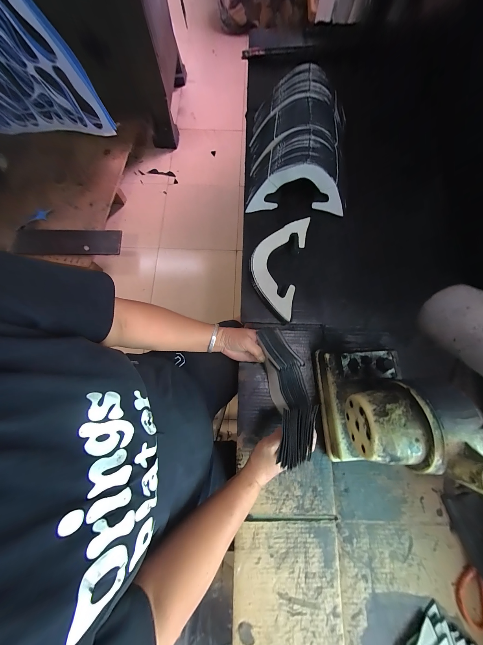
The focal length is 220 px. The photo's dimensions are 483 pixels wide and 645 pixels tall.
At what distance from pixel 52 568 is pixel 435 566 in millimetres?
625

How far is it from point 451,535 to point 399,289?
1.654 feet

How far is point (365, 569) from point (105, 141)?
2200 mm

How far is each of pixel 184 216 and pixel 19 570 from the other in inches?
65.16

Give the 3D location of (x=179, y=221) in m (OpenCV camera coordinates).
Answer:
(-0.427, -0.695, 1.510)

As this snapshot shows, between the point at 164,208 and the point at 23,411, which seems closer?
the point at 23,411

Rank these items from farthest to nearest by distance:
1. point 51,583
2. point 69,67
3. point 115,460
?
point 69,67, point 115,460, point 51,583

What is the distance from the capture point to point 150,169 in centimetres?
158.6

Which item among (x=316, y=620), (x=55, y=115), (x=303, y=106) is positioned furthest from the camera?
(x=55, y=115)

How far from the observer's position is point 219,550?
316mm

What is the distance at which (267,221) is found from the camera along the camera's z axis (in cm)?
62.4

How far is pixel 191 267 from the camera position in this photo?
1.489 m

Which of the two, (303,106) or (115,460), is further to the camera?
(303,106)

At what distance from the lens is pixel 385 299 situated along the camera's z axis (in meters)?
0.539

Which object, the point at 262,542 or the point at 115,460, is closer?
the point at 115,460

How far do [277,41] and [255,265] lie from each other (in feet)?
2.801

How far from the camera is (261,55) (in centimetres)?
72.8

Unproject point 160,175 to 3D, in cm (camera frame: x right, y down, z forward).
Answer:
(-58.0, -104.7, 156.6)

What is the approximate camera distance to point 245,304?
53.3 centimetres

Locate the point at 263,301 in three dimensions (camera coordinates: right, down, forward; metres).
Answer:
(0.054, -0.053, 0.537)

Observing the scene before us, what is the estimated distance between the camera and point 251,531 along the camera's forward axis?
0.416 metres

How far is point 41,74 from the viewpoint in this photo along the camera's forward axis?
1.149 meters

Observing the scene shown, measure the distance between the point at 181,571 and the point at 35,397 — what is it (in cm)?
29.9
